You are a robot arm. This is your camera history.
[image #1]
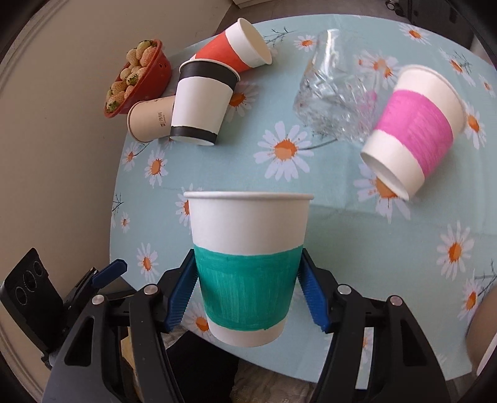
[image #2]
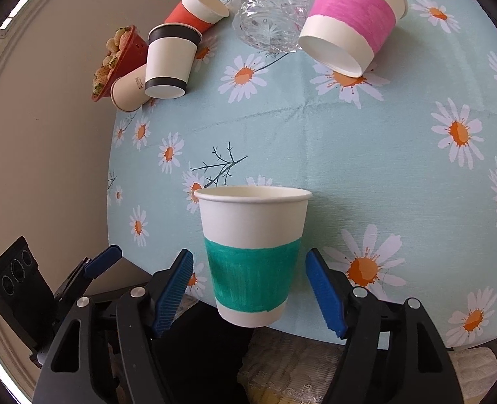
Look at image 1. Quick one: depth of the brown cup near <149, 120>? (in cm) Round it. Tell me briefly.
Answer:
Roughly 21 cm from the viewpoint.
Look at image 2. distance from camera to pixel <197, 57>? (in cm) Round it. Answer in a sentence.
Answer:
It's about 23 cm away.
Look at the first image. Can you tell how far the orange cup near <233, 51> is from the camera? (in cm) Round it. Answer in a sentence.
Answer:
Its depth is about 16 cm.
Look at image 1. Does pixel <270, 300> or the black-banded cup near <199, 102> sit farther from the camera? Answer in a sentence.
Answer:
The black-banded cup near <199, 102> lies farther out.
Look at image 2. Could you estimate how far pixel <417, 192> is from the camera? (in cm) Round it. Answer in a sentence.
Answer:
That's 11 cm.
